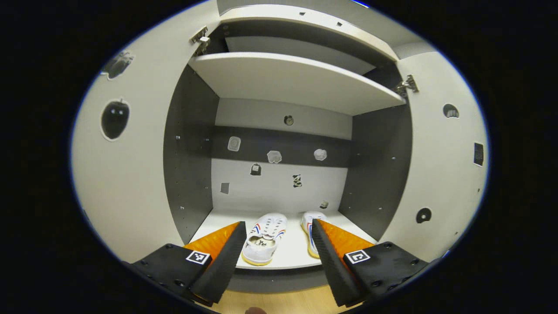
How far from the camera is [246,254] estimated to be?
0.687 feet

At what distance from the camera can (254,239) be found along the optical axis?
260 millimetres

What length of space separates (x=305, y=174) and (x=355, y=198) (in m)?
0.212

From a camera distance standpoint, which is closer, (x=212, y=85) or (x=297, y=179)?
(x=212, y=85)

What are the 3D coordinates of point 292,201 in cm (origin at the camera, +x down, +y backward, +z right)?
(17.5, -49.0, 5.3)

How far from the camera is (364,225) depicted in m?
0.346

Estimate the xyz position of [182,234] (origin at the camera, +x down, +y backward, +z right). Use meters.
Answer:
(0.190, -0.213, -0.214)

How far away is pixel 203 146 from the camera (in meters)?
0.356

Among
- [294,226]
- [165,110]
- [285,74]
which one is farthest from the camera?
[294,226]

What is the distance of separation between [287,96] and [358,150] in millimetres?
323

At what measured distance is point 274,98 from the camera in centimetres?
41.6

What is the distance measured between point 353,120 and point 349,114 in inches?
1.20

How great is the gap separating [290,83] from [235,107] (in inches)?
8.49

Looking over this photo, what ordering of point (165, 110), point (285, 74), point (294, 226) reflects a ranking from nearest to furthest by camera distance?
point (165, 110) < point (285, 74) < point (294, 226)

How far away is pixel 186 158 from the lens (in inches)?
10.33

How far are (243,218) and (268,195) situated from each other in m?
0.129

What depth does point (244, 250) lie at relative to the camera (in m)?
0.218

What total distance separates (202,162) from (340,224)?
50.3 centimetres

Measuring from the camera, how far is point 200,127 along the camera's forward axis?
32.0 centimetres

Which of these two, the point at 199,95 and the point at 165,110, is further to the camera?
the point at 199,95

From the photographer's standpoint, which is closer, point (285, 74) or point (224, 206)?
point (285, 74)

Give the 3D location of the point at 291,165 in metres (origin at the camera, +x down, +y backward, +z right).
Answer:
(0.024, -0.475, 0.046)

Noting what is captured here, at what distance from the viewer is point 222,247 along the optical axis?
3.38 inches
